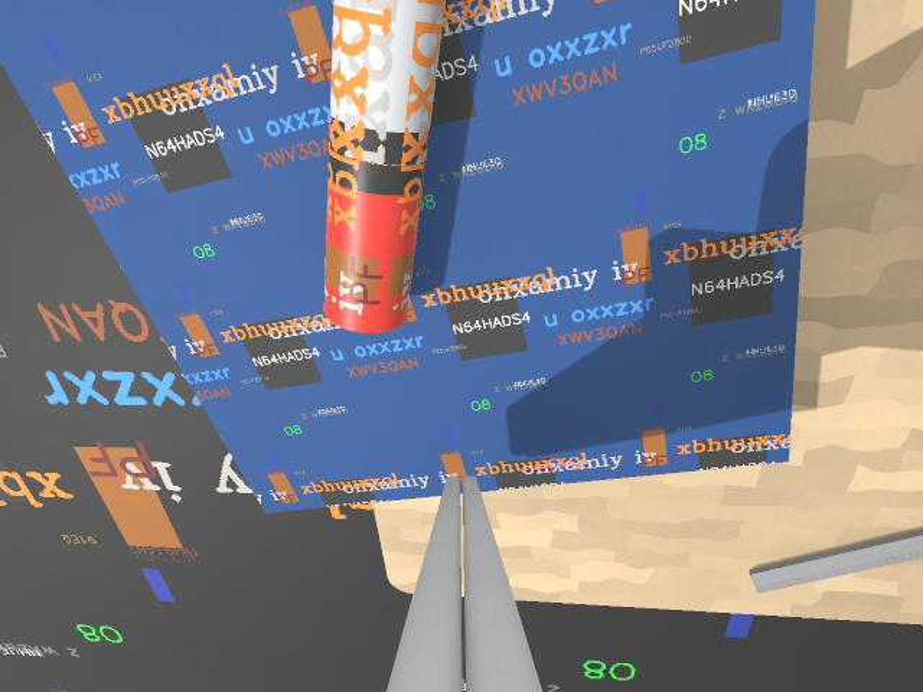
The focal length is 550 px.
Along the approach direction, how far is the point at (206, 146) past the fingertips? Answer in a sentence. Answer: Ignoring sideways offset, the point at (206, 146) is ahead of the fingertips along the approach axis by 0.6 in.
how much distance between gripper fingers and the hex key
Answer in a sentence. Answer: The hex key lies roughly 5.1 in from the fingertips.
Please tell me how far I should go up or down in the gripper's frame to center on the book. Answer in a sentence. Answer: In the eye-in-hand camera, the up/down gap between the gripper's aim and the book is 2.4 in up.
Does the ray from the fingers go within 2 in of the point at (518, 162)? Answer: no
What's the left-right separation from the fingertips to the battery? Answer in a sentence. Answer: The arm's lateral step to align the jaws with the battery is 0.6 in left.
What side-to-side motion aligns the claw with the book? Answer in a sentence. Answer: The left-right offset of the book with respect to the end effector is 0.6 in right.
Can you tell me the distance from the gripper's fingers to the point at (469, 339)? Answer in a sentence. Answer: The gap between the jaw tips and the point at (469, 339) is about 1.6 in.
